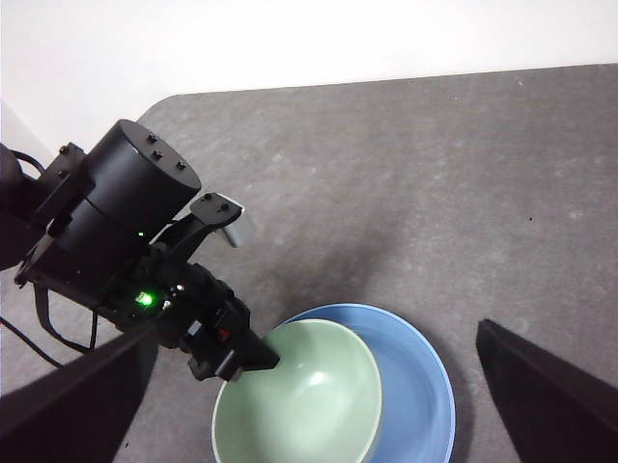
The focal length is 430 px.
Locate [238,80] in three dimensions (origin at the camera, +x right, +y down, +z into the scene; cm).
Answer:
(-15.8, -30.1, 87.7)

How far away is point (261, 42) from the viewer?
2.589 feet

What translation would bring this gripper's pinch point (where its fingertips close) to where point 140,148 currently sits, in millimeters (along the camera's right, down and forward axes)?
(-103, -77, 130)

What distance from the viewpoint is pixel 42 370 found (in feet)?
1.706

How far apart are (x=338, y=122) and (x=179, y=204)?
0.470 m

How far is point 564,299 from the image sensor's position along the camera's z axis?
0.383 meters

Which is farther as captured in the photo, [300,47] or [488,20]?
[300,47]

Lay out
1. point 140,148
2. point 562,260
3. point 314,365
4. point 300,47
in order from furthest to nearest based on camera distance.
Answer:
1. point 300,47
2. point 562,260
3. point 314,365
4. point 140,148

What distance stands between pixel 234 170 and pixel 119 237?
1.457 ft

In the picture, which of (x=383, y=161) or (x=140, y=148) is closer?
(x=140, y=148)

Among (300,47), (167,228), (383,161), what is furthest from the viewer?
(300,47)

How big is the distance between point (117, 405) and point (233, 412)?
27.3 cm

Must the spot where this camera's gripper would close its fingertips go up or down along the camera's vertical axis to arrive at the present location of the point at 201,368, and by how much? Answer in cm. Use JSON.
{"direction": "down", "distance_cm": 7.2}

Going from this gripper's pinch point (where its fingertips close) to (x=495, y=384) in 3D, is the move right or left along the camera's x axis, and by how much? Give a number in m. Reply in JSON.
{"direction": "right", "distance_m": 0.044}

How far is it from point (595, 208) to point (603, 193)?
2.4 cm

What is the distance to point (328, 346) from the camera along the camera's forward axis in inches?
14.67

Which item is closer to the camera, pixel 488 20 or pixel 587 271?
pixel 587 271

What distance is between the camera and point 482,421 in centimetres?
34.0

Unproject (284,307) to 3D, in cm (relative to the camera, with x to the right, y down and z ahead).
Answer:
(-3.5, 8.4, 47.4)

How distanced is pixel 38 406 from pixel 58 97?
129.9 centimetres

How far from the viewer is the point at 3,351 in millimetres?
566

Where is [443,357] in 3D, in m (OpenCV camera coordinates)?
(0.111, 0.112, 0.383)

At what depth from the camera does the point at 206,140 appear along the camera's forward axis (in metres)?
0.790

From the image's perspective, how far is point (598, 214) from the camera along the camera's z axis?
0.431 metres

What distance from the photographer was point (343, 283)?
0.471 m

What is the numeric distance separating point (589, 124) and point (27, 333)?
0.755 m

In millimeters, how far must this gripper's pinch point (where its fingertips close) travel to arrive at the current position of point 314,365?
275
